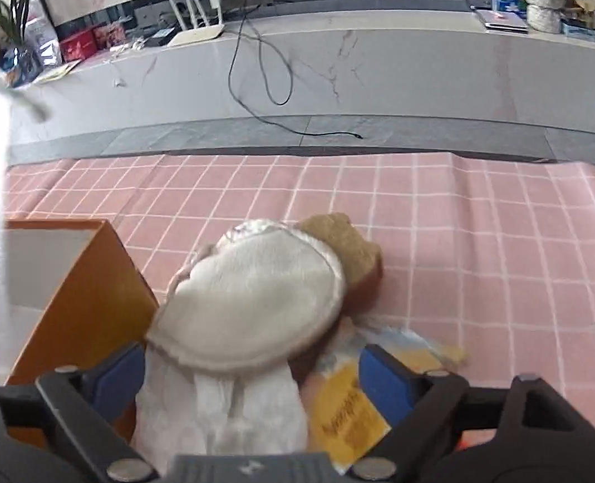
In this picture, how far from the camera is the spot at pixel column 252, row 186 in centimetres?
43.3
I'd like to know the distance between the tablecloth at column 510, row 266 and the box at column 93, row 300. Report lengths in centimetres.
30.3
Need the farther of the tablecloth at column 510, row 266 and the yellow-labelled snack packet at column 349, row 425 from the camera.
tablecloth
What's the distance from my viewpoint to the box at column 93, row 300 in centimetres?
21.5
